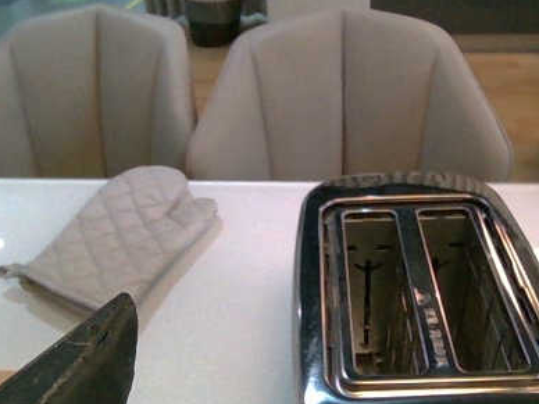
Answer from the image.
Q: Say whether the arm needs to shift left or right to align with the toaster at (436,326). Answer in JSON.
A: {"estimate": "right"}
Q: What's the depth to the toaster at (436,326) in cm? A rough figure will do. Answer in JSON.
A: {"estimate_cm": 30}
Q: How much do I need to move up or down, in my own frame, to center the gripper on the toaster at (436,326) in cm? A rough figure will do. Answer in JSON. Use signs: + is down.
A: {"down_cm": 15}
